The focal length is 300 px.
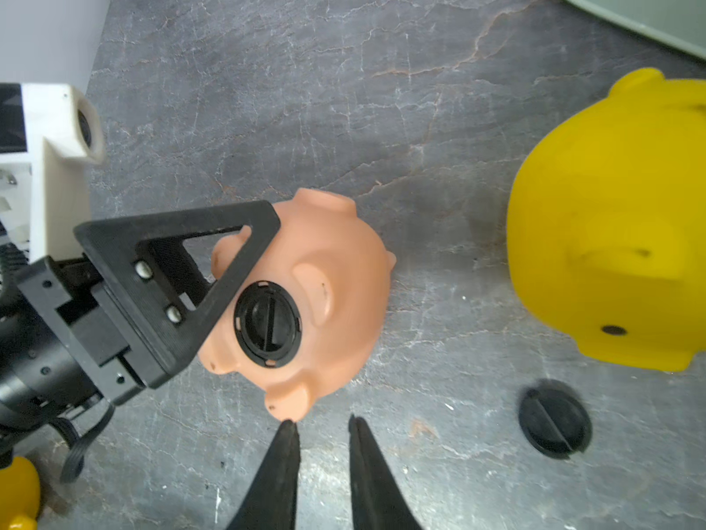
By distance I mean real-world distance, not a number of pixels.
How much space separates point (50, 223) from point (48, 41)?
1.445 feet

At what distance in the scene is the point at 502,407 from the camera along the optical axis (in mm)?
209

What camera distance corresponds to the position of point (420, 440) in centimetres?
21.7

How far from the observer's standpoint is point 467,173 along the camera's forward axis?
0.234 m

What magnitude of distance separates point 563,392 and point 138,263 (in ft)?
0.806

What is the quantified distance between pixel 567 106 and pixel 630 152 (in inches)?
4.92

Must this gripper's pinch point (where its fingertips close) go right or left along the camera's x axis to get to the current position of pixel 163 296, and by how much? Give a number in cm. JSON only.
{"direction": "left", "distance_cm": 7.0}

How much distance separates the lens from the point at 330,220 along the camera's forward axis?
0.161 meters

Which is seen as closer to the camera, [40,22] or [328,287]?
[328,287]

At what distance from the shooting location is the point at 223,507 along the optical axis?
24.2 cm

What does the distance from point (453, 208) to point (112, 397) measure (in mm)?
230

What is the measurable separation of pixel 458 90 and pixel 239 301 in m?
0.224

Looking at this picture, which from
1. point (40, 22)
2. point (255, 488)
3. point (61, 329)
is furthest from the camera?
point (40, 22)

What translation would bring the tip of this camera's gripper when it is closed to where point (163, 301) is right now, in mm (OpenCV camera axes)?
(-69, -36, 21)

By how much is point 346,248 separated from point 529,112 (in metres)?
0.178

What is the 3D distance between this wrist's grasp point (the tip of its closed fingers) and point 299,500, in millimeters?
185

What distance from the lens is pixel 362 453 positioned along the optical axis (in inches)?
3.02

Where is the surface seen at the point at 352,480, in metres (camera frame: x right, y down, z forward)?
(-0.001, 0.058, 0.086)

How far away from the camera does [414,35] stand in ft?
0.848

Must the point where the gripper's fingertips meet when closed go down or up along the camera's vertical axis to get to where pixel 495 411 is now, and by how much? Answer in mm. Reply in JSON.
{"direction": "down", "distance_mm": 41}

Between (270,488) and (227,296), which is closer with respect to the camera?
(270,488)

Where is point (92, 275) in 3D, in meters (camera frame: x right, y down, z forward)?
(-0.113, 0.004, 0.117)

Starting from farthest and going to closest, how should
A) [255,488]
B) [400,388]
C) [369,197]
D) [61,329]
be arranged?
[369,197] > [400,388] > [61,329] > [255,488]

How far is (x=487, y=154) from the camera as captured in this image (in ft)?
0.763

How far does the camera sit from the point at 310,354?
147 mm

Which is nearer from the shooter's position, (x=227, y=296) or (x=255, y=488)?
(x=255, y=488)

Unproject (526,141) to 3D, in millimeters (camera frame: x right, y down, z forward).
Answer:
(123, -83, 228)
